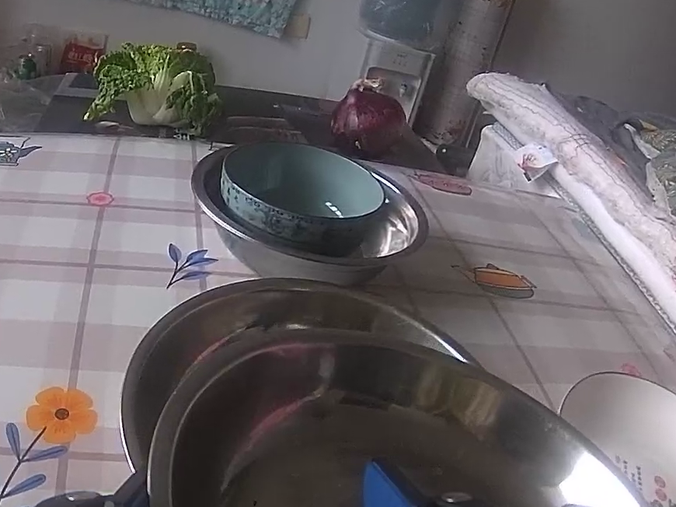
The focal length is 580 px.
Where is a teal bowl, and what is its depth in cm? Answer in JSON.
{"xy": [312, 198], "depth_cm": 43.3}
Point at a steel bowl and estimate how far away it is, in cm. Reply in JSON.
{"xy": [222, 314], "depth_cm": 29.5}
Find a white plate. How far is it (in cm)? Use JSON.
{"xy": [667, 448], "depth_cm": 32.3}
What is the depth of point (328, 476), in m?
0.177
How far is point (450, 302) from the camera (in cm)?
42.2
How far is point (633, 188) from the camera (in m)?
0.588
